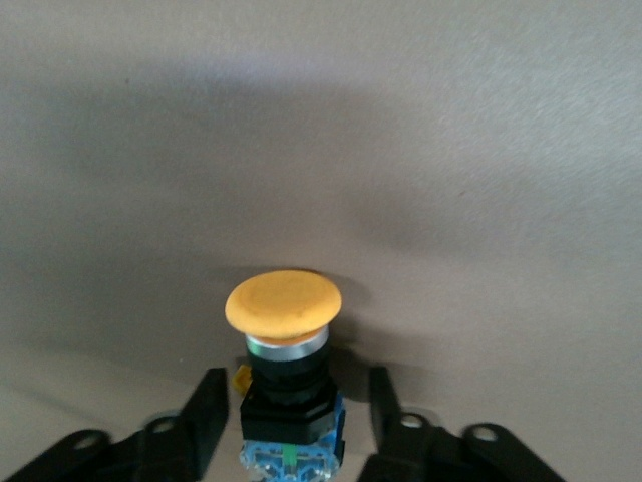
The camera sees the button at x=286, y=386 at a depth of 0.128m.
The Euclidean distance from the button at x=286, y=386 to the spot at pixel x=437, y=317 measures 0.060m.
The range from the camera to the spot at pixel x=452, y=105 is 0.121m.
